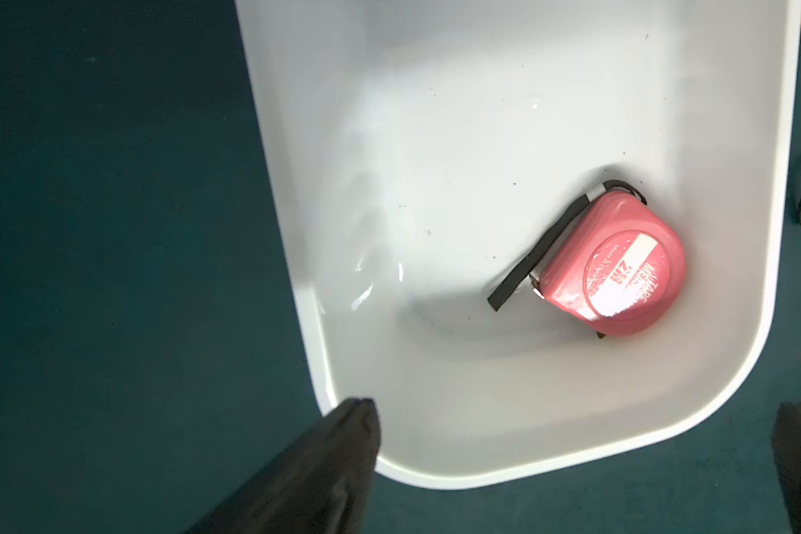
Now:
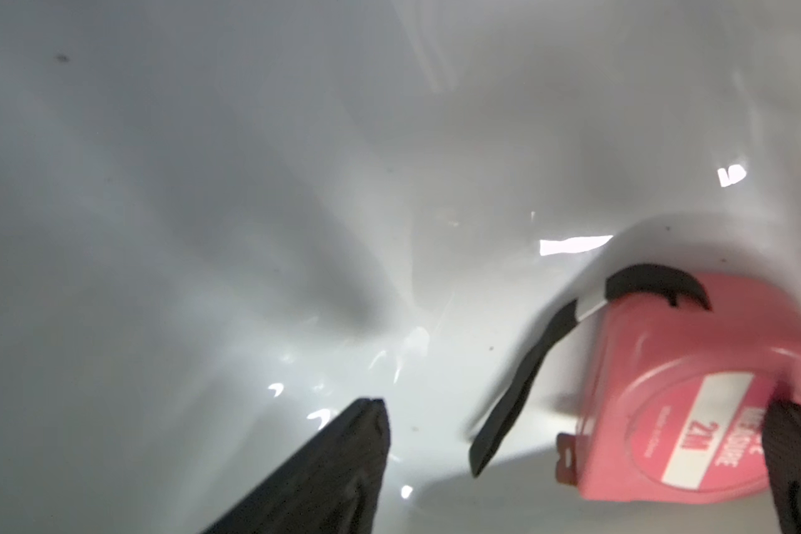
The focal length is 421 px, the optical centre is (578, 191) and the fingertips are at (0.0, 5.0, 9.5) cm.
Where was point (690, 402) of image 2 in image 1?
[626, 247]
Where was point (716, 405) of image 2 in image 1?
[635, 255]
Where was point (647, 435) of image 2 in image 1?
[598, 263]
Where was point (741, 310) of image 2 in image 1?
[651, 209]
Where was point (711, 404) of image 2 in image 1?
[633, 253]
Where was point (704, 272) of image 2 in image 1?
[638, 187]
